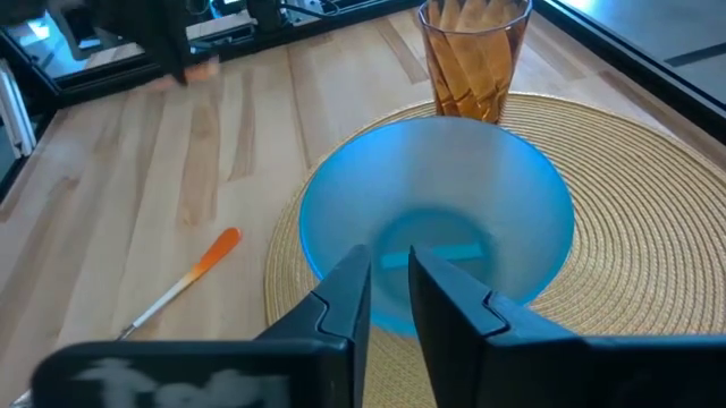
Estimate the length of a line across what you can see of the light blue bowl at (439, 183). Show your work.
True size ≈ 16.8 cm
Edge pixels: (306, 257), (563, 183)
Size in pixels = √((563 - 306)² + (257 - 183)²) = 267 px
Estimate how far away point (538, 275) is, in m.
0.221
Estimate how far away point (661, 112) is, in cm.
34.3
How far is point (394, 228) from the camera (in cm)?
31.2
